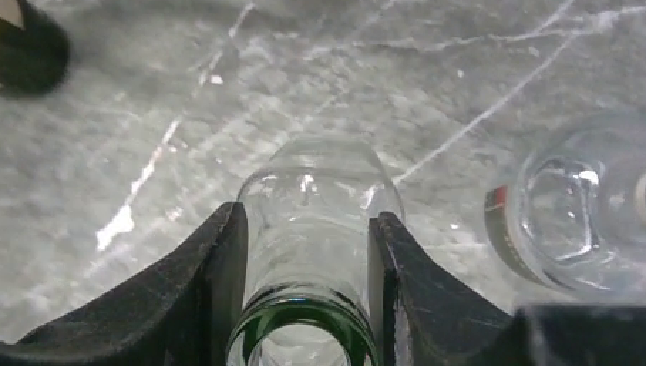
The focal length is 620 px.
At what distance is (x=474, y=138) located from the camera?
0.432 m

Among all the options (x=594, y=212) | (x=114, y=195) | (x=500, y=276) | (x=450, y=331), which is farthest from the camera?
(x=114, y=195)

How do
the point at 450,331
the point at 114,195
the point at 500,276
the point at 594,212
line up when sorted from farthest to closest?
the point at 114,195
the point at 500,276
the point at 594,212
the point at 450,331

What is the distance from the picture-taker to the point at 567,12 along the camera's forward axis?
43.1 centimetres

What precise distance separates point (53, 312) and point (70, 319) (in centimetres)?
41.5

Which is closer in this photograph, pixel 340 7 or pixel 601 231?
pixel 601 231

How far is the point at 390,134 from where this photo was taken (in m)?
0.439

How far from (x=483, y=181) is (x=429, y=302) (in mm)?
356

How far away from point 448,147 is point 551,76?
0.089 metres

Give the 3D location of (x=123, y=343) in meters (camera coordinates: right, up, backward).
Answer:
(-0.022, -0.018, -0.070)

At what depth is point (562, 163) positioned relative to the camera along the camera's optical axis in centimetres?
28.5

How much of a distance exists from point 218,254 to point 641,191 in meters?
0.166

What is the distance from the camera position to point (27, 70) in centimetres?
42.9

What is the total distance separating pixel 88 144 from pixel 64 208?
50mm

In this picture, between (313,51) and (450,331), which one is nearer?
(450,331)

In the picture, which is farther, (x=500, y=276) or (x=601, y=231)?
(x=500, y=276)

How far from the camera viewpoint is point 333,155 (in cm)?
43.4

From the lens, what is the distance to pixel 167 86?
461 millimetres

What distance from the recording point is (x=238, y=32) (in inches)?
18.04

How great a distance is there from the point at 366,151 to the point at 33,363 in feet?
1.292

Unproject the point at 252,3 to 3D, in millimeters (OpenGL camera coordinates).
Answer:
(-53, 135, -459)

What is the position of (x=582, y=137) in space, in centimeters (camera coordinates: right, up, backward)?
(12.1, 2.1, -28.3)

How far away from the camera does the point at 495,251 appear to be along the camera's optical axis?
424 mm
